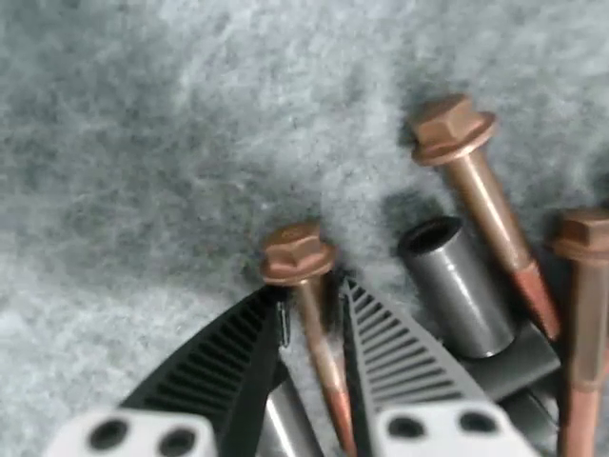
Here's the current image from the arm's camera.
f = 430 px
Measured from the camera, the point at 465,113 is 103 millimetres away.
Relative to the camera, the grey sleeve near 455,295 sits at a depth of 112 millimetres.
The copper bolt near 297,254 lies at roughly 111 millimetres from the camera.
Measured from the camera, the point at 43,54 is 108 millimetres away.
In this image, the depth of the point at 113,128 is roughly 113 millimetres.
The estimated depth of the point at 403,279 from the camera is 124 millimetres.
